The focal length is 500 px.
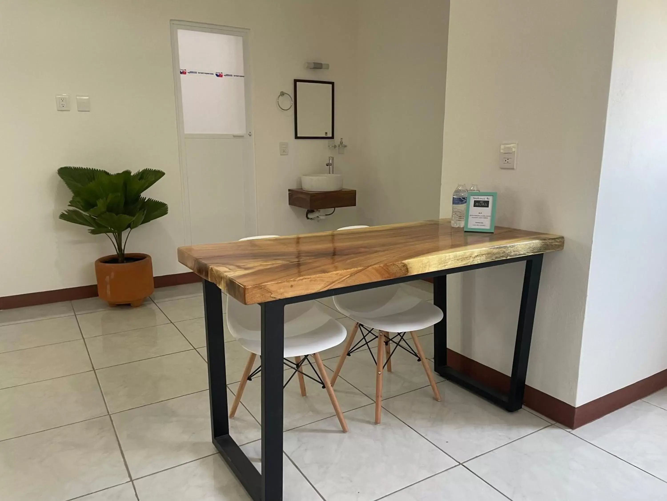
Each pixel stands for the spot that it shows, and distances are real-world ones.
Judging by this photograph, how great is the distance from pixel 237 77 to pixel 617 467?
3.82 metres

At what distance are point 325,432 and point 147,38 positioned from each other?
321 centimetres

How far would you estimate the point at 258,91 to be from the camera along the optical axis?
4.25 meters

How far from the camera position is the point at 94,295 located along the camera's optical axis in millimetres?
3867

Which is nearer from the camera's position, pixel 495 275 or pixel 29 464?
pixel 29 464

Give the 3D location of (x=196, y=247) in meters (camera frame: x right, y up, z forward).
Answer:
(-0.48, 0.01, 1.76)

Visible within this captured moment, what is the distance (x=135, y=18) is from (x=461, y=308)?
3150 mm

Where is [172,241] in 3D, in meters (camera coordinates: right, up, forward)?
(-1.32, 0.07, 4.11)

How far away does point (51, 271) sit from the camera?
12.1 feet

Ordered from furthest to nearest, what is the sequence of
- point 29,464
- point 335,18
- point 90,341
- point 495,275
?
point 335,18 > point 90,341 > point 495,275 > point 29,464

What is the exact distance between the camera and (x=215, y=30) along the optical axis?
159 inches

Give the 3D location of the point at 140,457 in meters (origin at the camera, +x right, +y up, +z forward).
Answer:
(-0.72, -0.77, 1.86)

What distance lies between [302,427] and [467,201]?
3.78ft

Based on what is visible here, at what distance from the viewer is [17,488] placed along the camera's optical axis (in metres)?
1.70

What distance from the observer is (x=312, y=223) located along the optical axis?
15.7 feet

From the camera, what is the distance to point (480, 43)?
219 centimetres

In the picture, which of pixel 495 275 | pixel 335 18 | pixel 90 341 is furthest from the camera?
pixel 335 18

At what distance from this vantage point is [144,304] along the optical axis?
3689 mm

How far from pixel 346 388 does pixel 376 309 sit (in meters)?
0.47

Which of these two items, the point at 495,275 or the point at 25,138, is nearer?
the point at 495,275

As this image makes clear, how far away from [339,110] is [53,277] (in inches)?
110

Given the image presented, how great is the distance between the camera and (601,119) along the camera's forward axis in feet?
5.87
